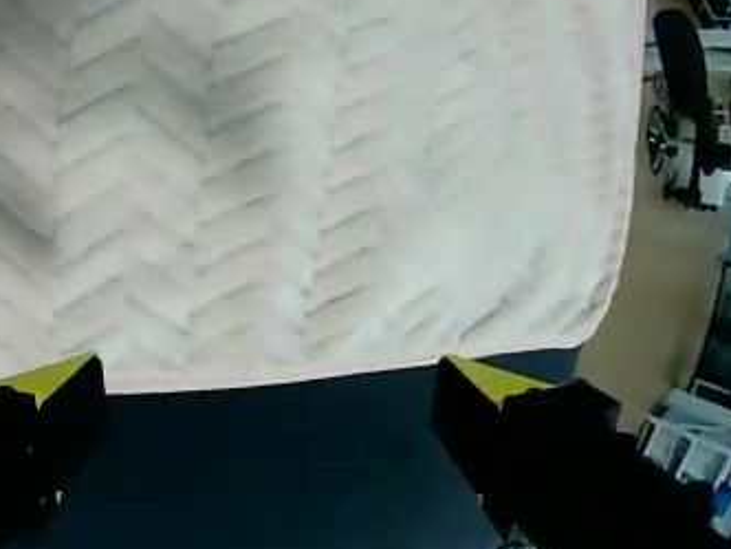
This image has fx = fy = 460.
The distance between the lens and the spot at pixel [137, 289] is 151 mm.
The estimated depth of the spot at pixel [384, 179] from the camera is 197 mm.
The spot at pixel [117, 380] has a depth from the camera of 156 mm.
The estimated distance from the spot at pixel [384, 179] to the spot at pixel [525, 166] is 100 mm.
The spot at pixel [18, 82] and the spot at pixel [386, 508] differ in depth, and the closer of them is the spot at pixel [18, 82].
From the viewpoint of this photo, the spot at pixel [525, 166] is 248 mm away.
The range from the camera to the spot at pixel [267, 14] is 151 mm.
